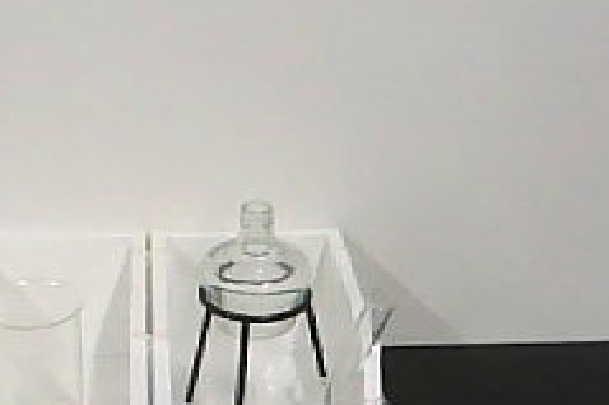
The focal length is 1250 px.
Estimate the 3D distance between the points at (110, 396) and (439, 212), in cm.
30.4
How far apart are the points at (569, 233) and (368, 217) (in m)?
0.167
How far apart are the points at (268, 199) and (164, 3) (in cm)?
17.8
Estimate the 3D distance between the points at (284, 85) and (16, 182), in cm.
22.4
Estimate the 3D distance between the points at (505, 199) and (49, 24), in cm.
38.8
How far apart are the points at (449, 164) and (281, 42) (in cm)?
16.8
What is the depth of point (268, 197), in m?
1.007
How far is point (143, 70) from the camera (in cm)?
96.2
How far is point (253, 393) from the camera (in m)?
0.995
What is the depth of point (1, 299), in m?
1.014
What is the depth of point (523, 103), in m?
0.984
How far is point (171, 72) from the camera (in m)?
0.963
